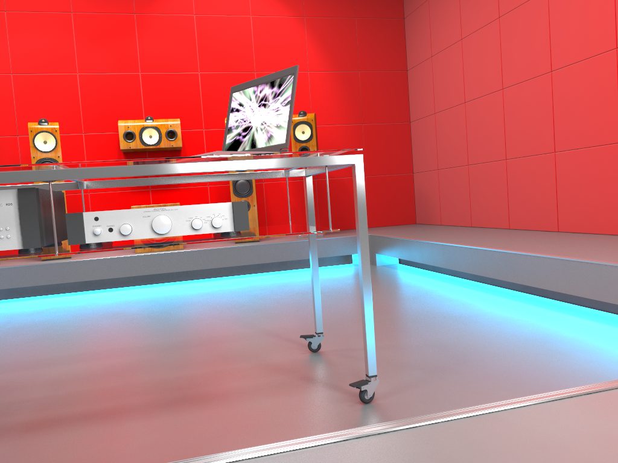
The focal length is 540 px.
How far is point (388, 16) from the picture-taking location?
515cm

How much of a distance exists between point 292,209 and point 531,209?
7.07ft

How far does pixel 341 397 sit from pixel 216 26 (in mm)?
4062

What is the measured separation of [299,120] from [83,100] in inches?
71.8

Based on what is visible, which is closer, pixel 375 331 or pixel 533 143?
pixel 375 331

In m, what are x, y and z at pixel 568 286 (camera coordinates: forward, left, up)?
(2.20, -1.07, -0.22)

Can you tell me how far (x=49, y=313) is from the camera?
3183mm

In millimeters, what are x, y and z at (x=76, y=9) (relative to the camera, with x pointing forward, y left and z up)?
(4449, 1929, 1844)

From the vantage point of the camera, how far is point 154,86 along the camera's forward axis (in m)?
4.63

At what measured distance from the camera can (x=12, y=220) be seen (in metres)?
1.25

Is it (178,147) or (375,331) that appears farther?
(178,147)

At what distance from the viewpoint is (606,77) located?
9.58 ft

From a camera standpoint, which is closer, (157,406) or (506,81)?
(157,406)

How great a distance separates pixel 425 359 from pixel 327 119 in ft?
11.7

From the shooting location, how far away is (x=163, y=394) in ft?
5.38

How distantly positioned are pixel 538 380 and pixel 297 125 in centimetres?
347

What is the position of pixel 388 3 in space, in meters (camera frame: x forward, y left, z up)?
(5.14, -0.76, 2.19)

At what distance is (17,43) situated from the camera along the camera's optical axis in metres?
4.35

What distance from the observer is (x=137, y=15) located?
4.57 metres

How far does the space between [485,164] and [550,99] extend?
0.82 metres

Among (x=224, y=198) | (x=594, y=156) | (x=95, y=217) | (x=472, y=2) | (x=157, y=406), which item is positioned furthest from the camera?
(x=224, y=198)

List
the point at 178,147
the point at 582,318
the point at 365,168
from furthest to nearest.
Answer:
the point at 365,168 > the point at 178,147 > the point at 582,318

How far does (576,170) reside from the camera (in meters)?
3.19
